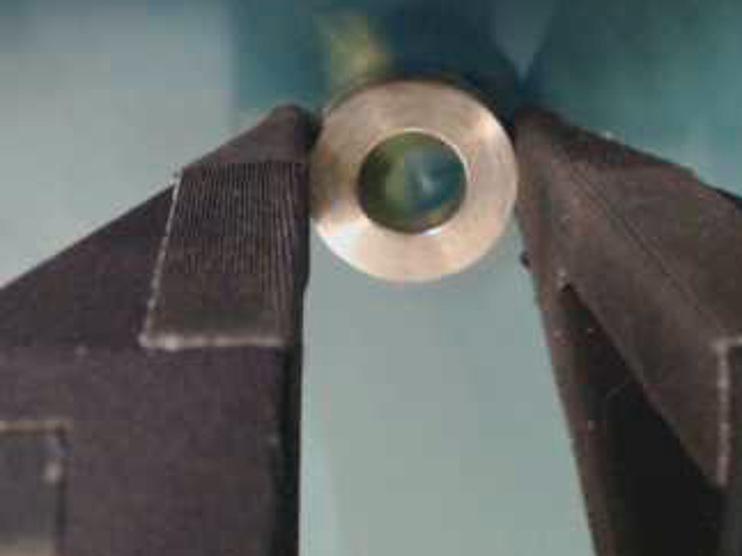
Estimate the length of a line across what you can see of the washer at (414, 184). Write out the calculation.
True size: about 2.3 cm
Endpoints: (414, 81), (414, 281)
Apparent size = 281 - 81 = 200 px
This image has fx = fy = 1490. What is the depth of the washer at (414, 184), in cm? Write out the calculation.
Depth = focal length * true size / apparent size = 1490 * 2.3 / 200 = 17.1 cm
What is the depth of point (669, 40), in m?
0.174
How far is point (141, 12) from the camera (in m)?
0.173
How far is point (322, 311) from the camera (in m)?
0.187
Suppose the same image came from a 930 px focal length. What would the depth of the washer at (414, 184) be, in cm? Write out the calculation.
Depth = focal length * true size / apparent size = 930 * 2.3 / 200 = 10.7 cm
